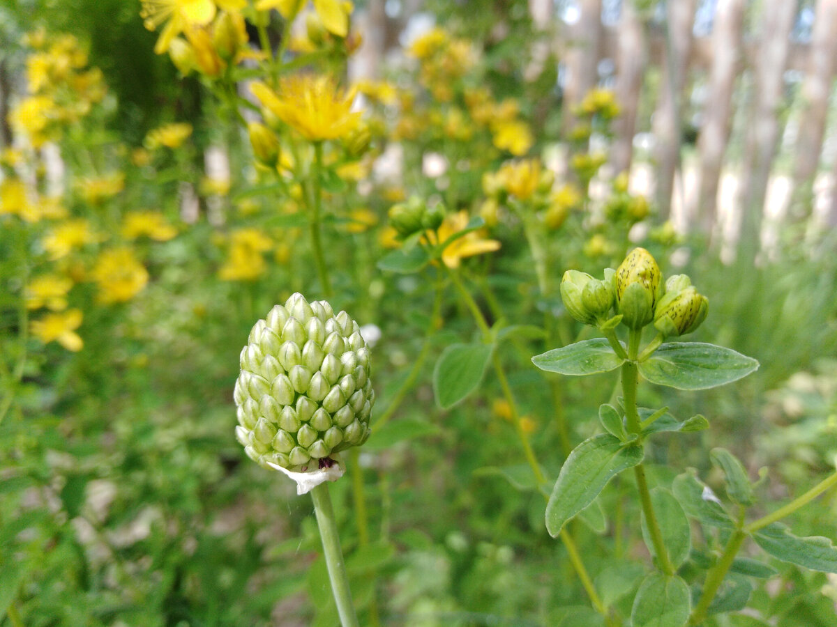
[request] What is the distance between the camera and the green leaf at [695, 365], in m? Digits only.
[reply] 0.088
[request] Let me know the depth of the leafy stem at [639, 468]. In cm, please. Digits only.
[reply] 9.3
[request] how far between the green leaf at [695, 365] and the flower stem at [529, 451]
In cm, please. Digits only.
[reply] 5.1
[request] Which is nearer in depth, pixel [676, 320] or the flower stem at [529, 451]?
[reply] pixel [676, 320]
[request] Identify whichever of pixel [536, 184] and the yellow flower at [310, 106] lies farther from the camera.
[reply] pixel [536, 184]
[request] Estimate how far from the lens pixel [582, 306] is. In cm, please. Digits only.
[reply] 9.2
